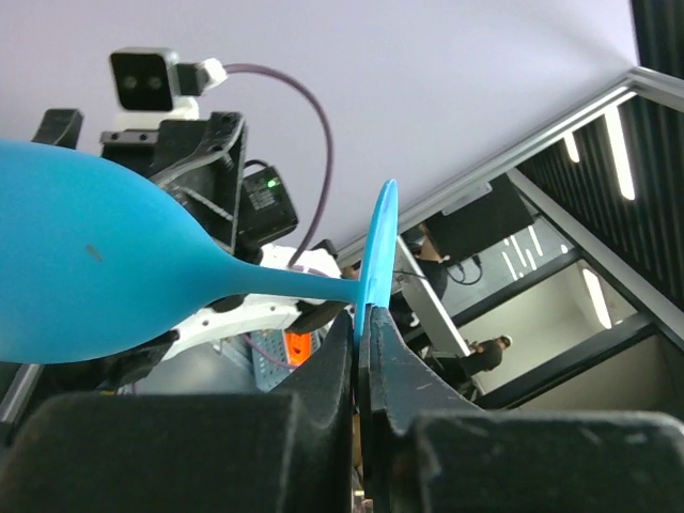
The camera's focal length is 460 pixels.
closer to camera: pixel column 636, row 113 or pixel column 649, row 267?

Pixel column 636, row 113

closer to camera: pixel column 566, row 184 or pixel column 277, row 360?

Pixel column 277, row 360

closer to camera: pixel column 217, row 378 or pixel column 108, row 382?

Pixel column 108, row 382

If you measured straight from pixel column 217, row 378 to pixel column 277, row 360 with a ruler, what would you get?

13.0 cm

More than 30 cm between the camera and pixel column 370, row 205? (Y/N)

Y

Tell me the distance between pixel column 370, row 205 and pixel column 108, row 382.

51.1 cm

